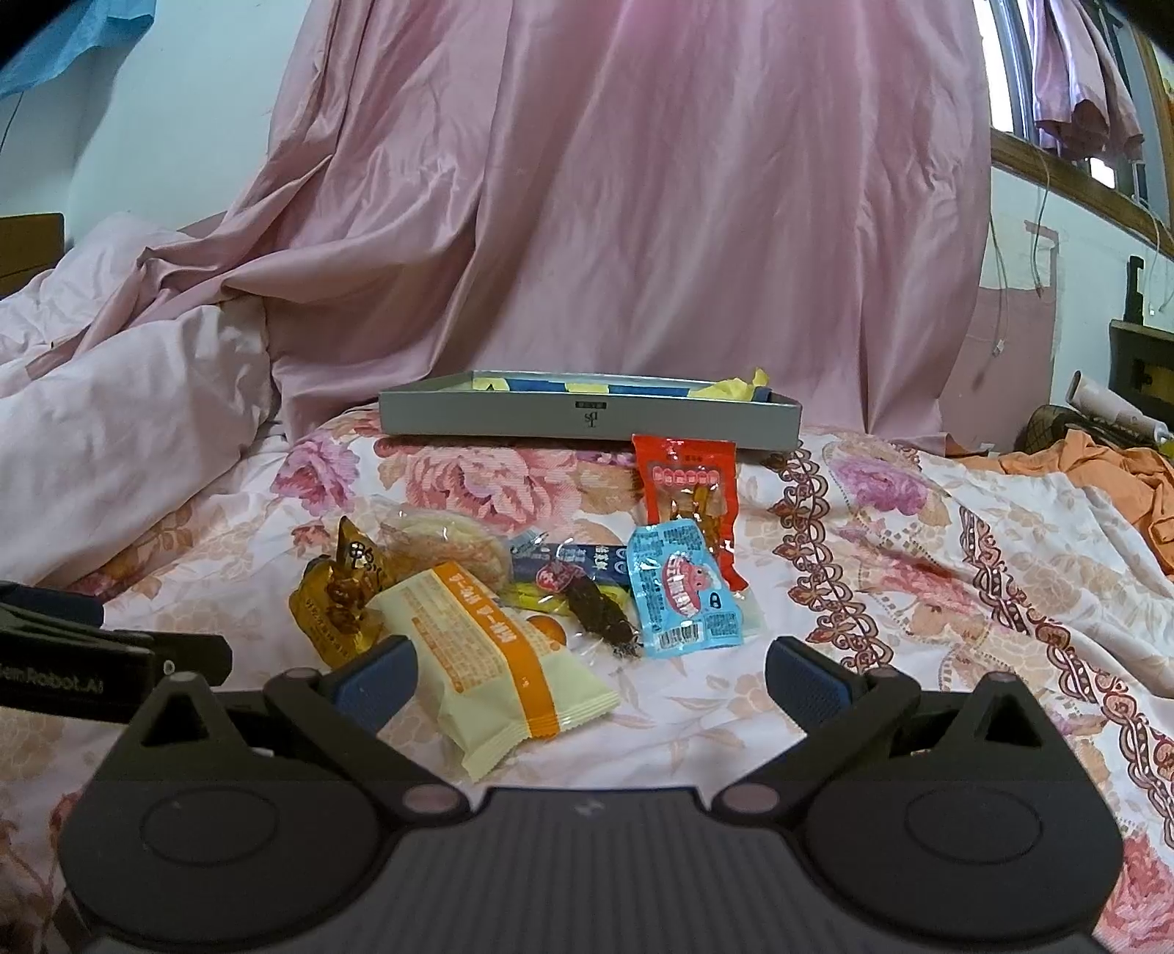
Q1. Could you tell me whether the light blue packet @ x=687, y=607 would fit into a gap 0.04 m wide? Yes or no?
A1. no

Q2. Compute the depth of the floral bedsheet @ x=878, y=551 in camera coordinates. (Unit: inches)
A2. 15.7 in

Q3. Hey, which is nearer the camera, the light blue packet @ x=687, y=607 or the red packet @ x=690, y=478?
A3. the light blue packet

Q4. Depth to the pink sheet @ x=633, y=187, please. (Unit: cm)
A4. 62.8 cm

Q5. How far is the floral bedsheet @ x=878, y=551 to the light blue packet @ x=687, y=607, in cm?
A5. 19.2 cm

